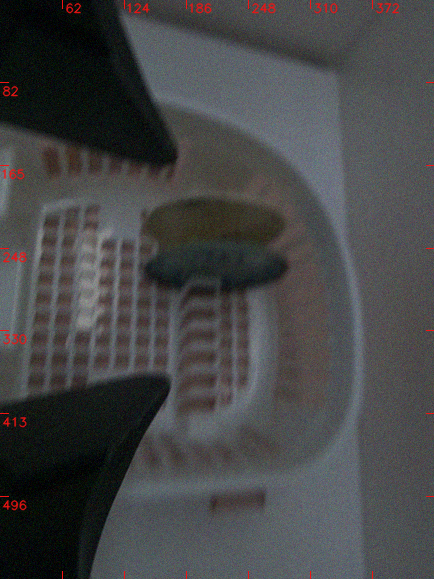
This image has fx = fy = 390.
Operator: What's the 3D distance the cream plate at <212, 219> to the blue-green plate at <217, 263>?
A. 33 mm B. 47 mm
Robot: B
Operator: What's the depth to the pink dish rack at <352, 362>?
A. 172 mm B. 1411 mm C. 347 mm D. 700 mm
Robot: C
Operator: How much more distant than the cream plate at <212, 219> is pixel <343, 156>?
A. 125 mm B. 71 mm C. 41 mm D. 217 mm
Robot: D
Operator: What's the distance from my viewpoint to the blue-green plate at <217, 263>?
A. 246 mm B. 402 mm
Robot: B
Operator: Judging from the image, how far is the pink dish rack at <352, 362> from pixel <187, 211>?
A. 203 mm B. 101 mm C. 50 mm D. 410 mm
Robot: A
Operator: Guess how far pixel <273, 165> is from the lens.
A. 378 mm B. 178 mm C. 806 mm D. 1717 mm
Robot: A
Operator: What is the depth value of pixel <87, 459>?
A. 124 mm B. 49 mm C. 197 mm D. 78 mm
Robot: D
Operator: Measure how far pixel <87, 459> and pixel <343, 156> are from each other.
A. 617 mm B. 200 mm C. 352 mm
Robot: A
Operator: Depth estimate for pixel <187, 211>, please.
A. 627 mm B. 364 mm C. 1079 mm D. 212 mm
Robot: B
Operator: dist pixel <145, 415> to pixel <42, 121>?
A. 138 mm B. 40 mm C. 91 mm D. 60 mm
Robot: C
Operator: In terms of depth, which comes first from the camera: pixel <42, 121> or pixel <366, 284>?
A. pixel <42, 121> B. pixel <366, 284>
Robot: A
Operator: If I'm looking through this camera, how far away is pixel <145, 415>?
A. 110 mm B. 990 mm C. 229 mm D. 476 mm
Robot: A
